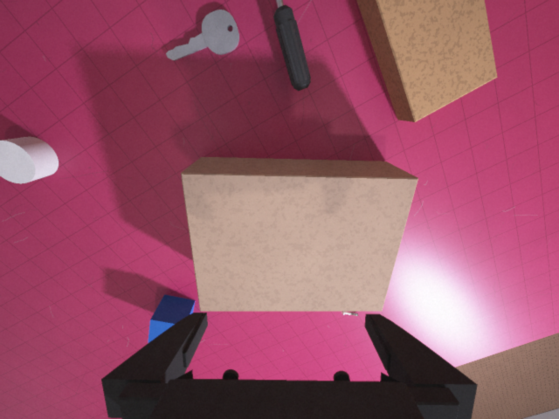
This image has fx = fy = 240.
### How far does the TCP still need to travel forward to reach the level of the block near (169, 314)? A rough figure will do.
112 millimeters

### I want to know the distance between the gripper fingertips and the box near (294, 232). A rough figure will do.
71 millimeters

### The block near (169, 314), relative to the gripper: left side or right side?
left

